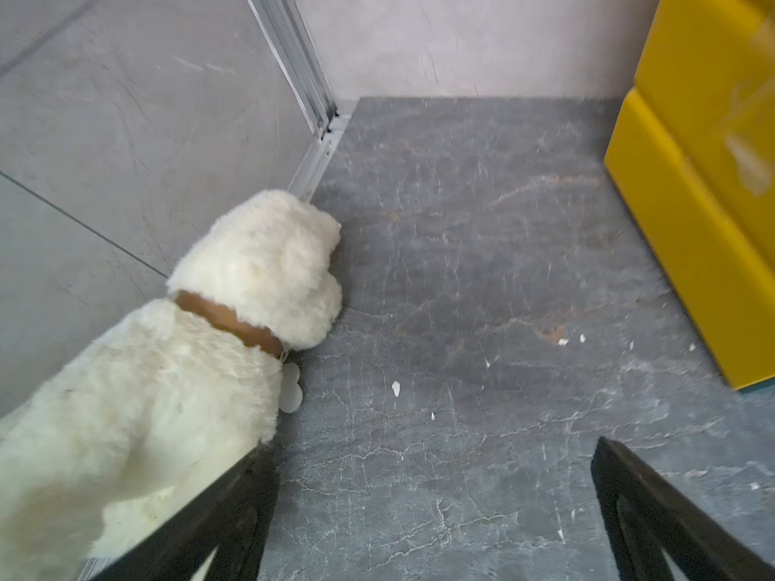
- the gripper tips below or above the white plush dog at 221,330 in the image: below
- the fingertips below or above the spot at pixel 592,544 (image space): above
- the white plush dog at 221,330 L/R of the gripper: left
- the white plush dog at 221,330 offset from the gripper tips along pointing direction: 10.1 centimeters
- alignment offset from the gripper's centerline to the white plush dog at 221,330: 12.9 centimeters to the left; 2.5 centimeters down
